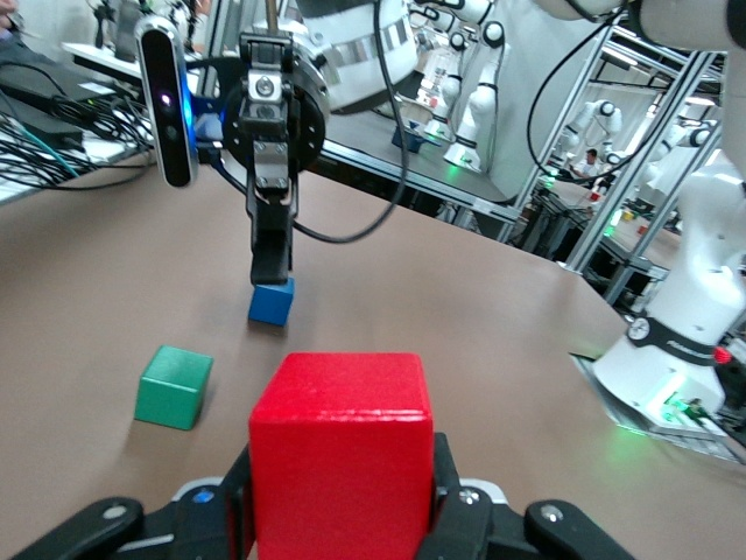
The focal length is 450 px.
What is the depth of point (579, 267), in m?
1.546
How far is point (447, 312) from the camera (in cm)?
86.4
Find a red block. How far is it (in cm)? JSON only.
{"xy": [342, 450], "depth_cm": 12.1}
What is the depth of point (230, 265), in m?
0.721
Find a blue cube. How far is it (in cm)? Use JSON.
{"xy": [272, 303], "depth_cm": 59.5}
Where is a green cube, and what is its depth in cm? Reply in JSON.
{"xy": [174, 387], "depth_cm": 39.0}
